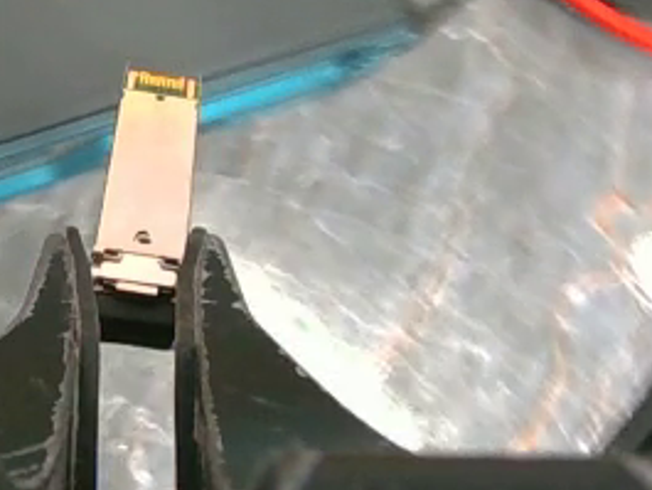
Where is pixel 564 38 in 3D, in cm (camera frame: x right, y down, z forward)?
(7.0, -6.2, 29.9)

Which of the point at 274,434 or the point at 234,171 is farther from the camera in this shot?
the point at 234,171

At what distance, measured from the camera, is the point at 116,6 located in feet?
0.685

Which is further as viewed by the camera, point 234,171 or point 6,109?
point 234,171

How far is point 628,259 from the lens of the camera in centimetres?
29.3

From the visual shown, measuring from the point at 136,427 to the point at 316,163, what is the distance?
0.277ft

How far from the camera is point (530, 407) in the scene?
0.275m

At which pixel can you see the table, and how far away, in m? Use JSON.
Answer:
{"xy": [463, 286], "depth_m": 0.275}

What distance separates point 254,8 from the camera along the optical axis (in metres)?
0.220

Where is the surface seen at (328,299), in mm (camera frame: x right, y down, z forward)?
(0, 14, 261)

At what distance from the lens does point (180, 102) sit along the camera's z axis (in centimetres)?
15.6

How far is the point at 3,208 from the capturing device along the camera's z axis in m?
0.235

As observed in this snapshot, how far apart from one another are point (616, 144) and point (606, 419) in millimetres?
79

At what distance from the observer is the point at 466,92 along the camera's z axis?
285mm

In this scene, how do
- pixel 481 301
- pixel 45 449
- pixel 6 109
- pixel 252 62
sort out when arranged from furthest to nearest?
pixel 481 301, pixel 252 62, pixel 6 109, pixel 45 449

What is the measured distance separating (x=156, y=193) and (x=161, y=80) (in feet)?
0.085

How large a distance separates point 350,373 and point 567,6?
0.430 ft

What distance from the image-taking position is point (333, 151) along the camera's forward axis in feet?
0.880

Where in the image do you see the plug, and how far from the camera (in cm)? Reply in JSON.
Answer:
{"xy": [148, 173], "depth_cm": 14.5}
